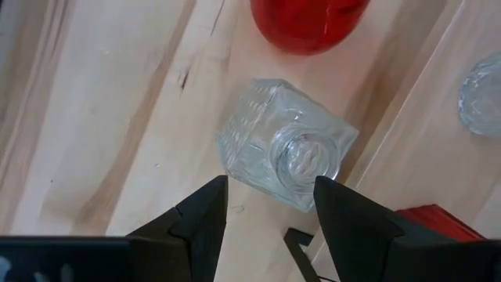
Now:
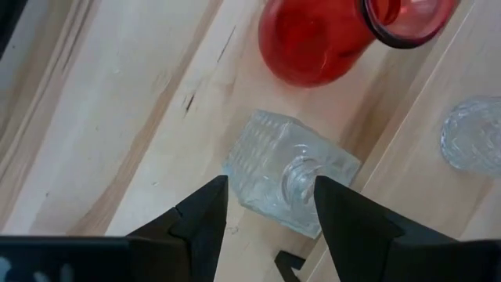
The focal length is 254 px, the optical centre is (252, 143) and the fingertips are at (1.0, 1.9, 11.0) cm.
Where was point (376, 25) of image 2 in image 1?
out of view
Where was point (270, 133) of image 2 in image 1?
[260, 99]
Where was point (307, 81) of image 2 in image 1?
[306, 48]
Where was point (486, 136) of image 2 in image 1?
out of view
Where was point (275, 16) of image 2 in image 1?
out of view
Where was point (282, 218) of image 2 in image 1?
[274, 191]
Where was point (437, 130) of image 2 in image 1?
[454, 93]
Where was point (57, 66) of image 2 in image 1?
[47, 50]
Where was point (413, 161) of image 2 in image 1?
[427, 129]
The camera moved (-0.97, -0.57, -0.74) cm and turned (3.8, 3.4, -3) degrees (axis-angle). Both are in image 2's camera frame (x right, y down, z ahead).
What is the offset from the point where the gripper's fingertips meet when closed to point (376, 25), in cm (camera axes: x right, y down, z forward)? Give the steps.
In image 1: out of view, so can't triangulate
Estimated depth ≈ 9.2 cm
Right of the camera = (x − centre x) × depth ÷ focal length = (376 − 252) × 9.2 ÷ 254 = 4.5 cm
Down from the camera = (y − centre y) × depth ÷ focal length = (25 − 143) × 9.2 ÷ 254 = -4.3 cm
From the fingertips = (right, down, depth) − fingertips = (4.5, -4.3, 9.2) − (1.0, 1.9, 11.0) = (3.5, -6.2, -1.8) cm
Between the fingers? no
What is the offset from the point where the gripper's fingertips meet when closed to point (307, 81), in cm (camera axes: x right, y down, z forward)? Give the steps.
In image 1: (306, 48)
Lens distortion: small
Without the rotation = (306, 48) rotated by (-3.8, -3.4, 3) degrees = (294, 70)
Shift in x = 294 − 307 = -13 px
Pixels from centre = 294 − 252 = 42 px
Depth = (focal length × move right − pixels from centre × move ahead) ÷ shift = (254 × (-0.97) − 42 × (-0.74)) ÷ (-13) = (-246.38 − (-31.08)) ÷ (-13) = -215.3 ÷ (-13) = 16.6 cm
Right of the camera = (x − centre x) × depth ÷ focal length = (307 − 252) × 16.6 ÷ 254 = 3.6 cm
Down from the camera = (y − centre y) × depth ÷ focal length = (81 − 143) × 16.6 ÷ 254 = -4.1 cm
From the fingertips = (right, down, depth) − fingertips = (3.6, -4.1, 16.6) − (1.0, 1.9, 11.0) = (2.6, -6.0, 5.6) cm
Between the fingers? no
